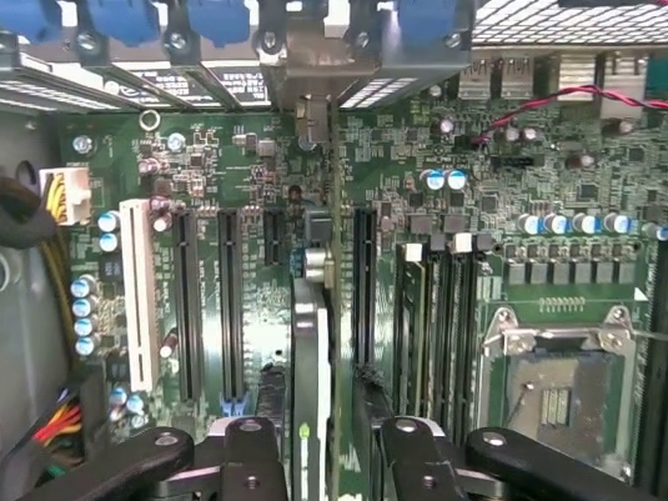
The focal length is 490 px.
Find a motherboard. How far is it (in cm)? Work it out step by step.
Location: (487, 267)
Edge pixels: (76, 327), (655, 283)
Span in the image = √((655 - 76)² + (327 - 283)²) = 581 px
Actual span ≈ 27.1 cm
Distance = focal length · actual span / span in the image = 490 · 27.1 / 581 = 22.9 cm
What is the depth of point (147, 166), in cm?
21.0
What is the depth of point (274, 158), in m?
0.220
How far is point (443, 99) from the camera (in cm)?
21.6
